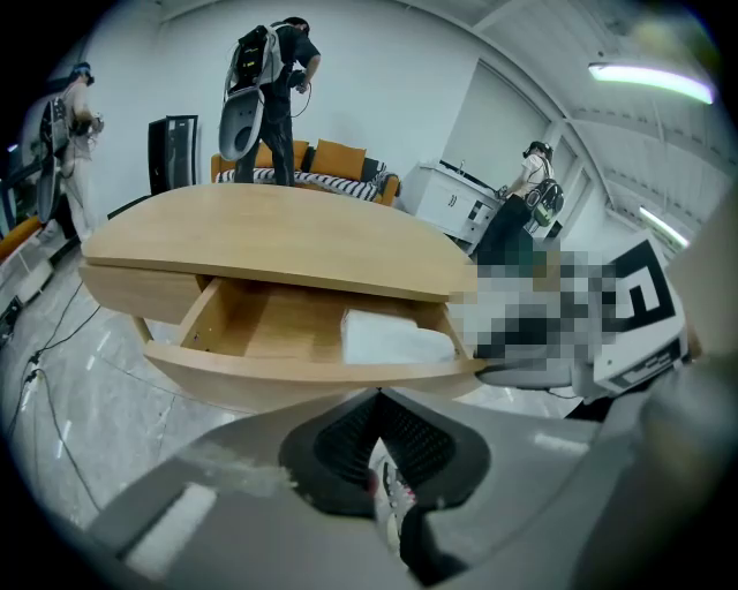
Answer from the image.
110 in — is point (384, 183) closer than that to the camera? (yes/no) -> yes
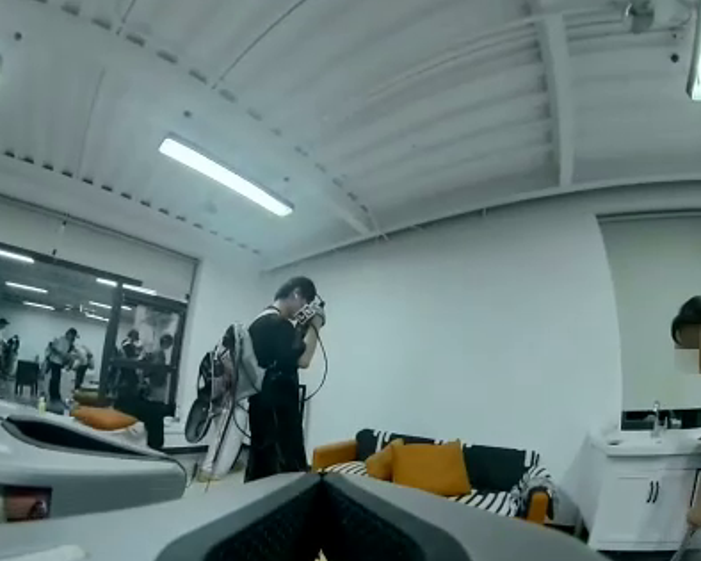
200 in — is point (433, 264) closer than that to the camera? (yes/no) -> yes
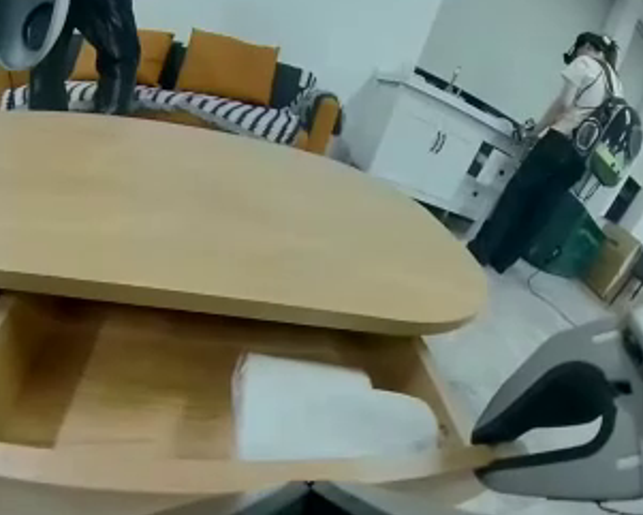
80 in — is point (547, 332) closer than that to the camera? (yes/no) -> yes
